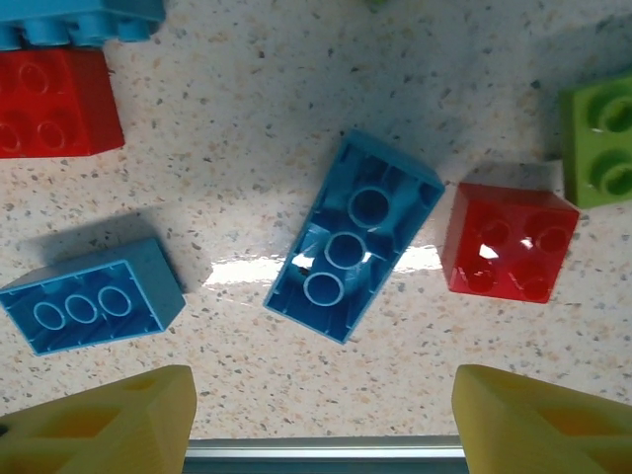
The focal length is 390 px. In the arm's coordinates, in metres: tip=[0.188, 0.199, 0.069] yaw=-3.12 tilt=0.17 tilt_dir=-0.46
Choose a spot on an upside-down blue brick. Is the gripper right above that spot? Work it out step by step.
Upside-down blue brick: at (353, 237)
Where the gripper would land: (340, 298)
Offset right in the image ≈ 0.003 m
Offset up in the image ≈ 0.021 m
Image right, in the arm's axes = (cos(yaw), sin(yaw)) = (cos(-3.12), sin(-3.12)) = (-1.000, -0.022)
Image up, in the arm's axes = (-sin(yaw), cos(yaw)) = (0.022, -1.000)
Move = offset right · image right + offset up · image up = 0.003 · (-1.000, -0.022) + 0.021 · (0.022, -1.000) = (-0.003, -0.021) m
New position = tip + move = (0.188, 0.199) + (-0.003, -0.021) = (0.185, 0.178) m
Length of the move = √((-0.003)² + (-0.021)²) = 0.021 m
Lined up (within 0.02 m)? 0.021 ≥ 0.02, so no
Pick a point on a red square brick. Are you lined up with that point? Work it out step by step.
Red square brick: at (509, 242)
Where the gripper would land: (340, 298)
Offset right in the image ≈ 0.051 m
Offset up in the image ≈ 0.023 m
Image right, in the arm's axes = (cos(yaw), sin(yaw)) = (cos(-3.12), sin(-3.12)) = (-1.000, -0.022)
Image up, in the arm's axes = (-sin(yaw), cos(yaw)) = (0.022, -1.000)
Move = offset right · image right + offset up · image up = 0.051 · (-1.000, -0.022) + 0.023 · (0.022, -1.000) = (-0.050, -0.024) m
New position = tip + move = (0.188, 0.199) + (-0.050, -0.024) = (0.138, 0.175) m
Length of the move = √((-0.050)² + (-0.024)²) = 0.055 m
Lined up (within 0.02 m)? 0.055 ≥ 0.02, so no
